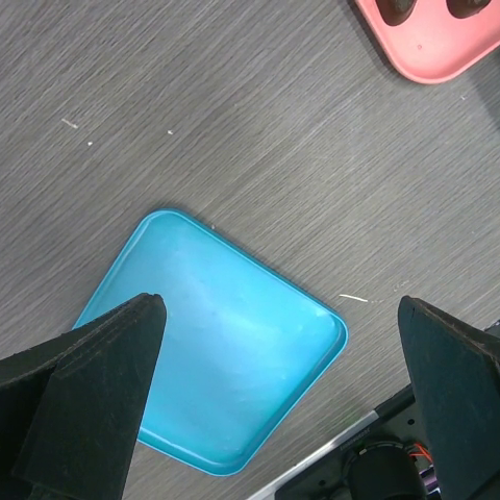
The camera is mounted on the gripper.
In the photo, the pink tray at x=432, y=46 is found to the right of the gripper.
